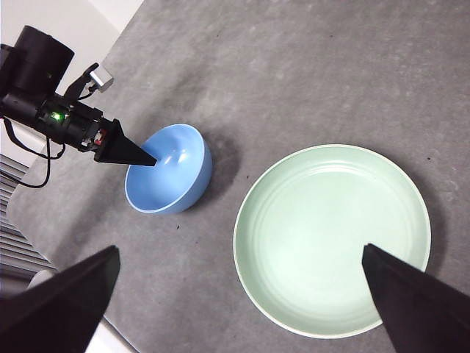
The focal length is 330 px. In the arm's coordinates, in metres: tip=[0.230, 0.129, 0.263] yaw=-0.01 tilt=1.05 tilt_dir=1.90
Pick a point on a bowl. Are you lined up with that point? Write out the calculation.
Bowl: pixel (170, 180)
Spot straight below the gripper: (377, 339)
Gap right in the picture ≈ -0.245 m
Gap up in the picture ≈ 0.228 m
Picture right, in the arm's axes = (cos(yaw), sin(yaw)) = (cos(-0.01), sin(-0.01)) = (1.000, -0.010)
Picture up, in the arm's axes = (-sin(yaw), cos(yaw)) = (0.010, 1.000)
Move = gap right · picture right + gap up · picture up = -0.245 · (1.000, -0.010) + 0.228 · (0.010, 1.000) = (-0.243, 0.230) m
Target = tip + move = (0.230, 0.129) + (-0.243, 0.230) = (-0.013, 0.359) m
Distance to move = √((-0.243)² + 0.230²) = 0.335 m
Lined up (within 0.02 m)? 0.335 ≥ 0.02, so no
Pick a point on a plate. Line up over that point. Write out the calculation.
Plate: pixel (330, 235)
Spot straight below the gripper: (377, 339)
Gap right in the picture ≈ -0.023 m
Gap up in the picture ≈ 0.099 m
Picture right, in the arm's axes = (cos(yaw), sin(yaw)) = (cos(-0.01), sin(-0.01)) = (1.000, -0.010)
Picture up, in the arm's axes = (-sin(yaw), cos(yaw)) = (0.010, 1.000)
Move = gap right · picture right + gap up · picture up = -0.023 · (1.000, -0.010) + 0.099 · (0.010, 1.000) = (-0.022, 0.099) m
Target = tip + move = (0.230, 0.129) + (-0.022, 0.099) = (0.208, 0.228) m
Distance to move = √((-0.022)² + 0.099²) = 0.101 m
Lined up before moving (within 0.02 m)? 0.101 ≥ 0.02, so no
